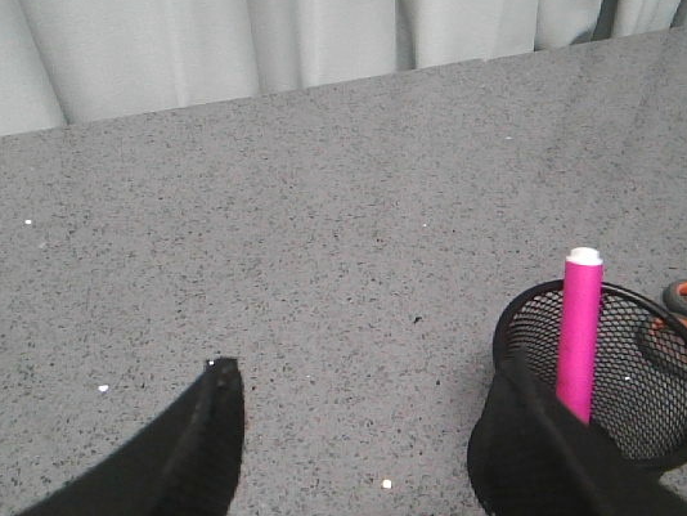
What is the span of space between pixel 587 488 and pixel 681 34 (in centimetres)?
72.6

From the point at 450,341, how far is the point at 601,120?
11.39 inches

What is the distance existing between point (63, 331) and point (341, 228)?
0.182 metres

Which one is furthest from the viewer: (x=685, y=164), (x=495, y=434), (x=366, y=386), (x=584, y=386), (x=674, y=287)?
(x=685, y=164)

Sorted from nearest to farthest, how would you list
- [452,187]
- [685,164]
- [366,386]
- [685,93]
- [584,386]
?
[584,386]
[366,386]
[452,187]
[685,164]
[685,93]

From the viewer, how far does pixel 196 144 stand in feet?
1.635

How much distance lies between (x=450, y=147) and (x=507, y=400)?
428 millimetres

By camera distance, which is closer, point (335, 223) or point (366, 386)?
point (366, 386)

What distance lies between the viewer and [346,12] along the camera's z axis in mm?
526

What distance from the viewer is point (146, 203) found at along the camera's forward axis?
1.477 feet

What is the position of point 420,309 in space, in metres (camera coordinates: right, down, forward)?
(0.048, 0.032, 0.394)

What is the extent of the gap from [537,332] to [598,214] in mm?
207

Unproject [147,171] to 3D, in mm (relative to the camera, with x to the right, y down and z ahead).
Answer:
(-144, -64, 474)

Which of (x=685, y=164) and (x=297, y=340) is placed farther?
(x=685, y=164)

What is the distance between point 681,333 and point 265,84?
40.4 cm

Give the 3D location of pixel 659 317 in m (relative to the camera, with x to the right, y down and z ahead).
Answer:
(0.139, 0.026, 0.276)

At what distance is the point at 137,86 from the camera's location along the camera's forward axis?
0.520 meters

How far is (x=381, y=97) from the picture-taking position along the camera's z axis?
0.556 m

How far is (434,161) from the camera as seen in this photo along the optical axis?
1.632 ft

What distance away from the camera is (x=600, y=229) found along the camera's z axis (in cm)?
45.1

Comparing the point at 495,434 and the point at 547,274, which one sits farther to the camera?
the point at 547,274

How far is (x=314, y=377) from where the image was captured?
359 mm

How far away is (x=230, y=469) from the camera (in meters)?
0.103
